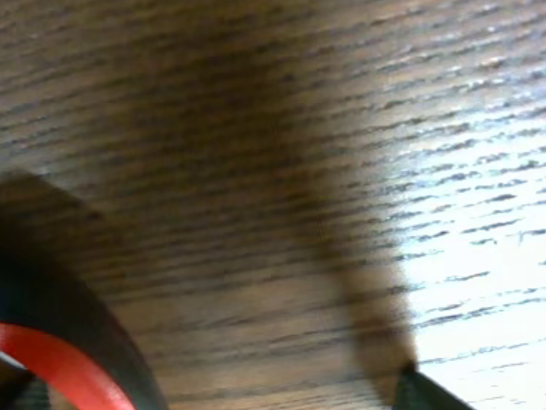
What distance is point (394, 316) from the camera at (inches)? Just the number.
3.5

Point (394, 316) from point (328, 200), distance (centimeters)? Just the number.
2.8

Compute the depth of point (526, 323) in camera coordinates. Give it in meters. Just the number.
0.093

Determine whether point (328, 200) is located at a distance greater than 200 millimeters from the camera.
Nope.

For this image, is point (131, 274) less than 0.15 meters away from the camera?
Yep.

